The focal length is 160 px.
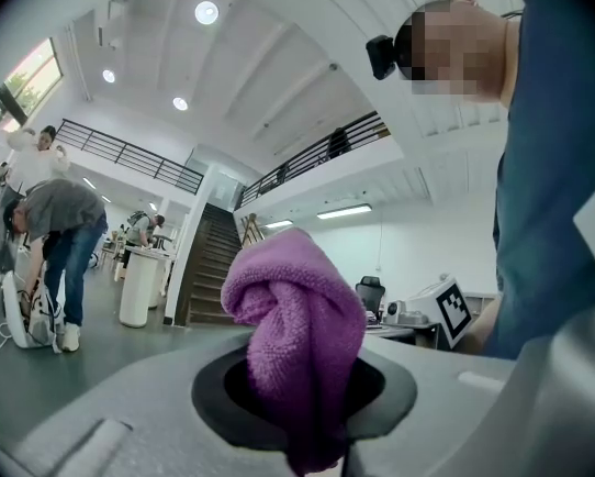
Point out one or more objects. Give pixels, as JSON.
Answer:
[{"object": "cloth", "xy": [292, 331]}]

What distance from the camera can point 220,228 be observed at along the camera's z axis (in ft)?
14.39

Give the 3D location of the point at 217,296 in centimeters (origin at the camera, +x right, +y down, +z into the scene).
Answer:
(-123.2, 87.7, 235.1)

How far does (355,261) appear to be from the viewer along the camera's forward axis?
3.08 m

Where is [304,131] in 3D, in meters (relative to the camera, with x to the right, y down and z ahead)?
(0.219, -3.799, 5.338)

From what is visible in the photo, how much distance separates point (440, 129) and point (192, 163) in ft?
25.84

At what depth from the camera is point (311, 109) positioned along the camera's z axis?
4450 millimetres

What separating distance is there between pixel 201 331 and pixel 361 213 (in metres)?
3.40

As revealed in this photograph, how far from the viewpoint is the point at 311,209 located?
157.89 inches

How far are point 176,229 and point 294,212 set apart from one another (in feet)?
14.48

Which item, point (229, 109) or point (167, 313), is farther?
point (229, 109)

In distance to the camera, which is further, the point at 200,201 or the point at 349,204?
the point at 349,204

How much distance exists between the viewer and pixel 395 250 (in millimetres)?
2530

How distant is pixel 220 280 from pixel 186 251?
1.12 metres

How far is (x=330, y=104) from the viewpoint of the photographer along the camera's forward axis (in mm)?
4118

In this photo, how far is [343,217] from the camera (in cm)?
369.2

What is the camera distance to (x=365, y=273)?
9.316ft

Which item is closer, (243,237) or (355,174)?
(355,174)
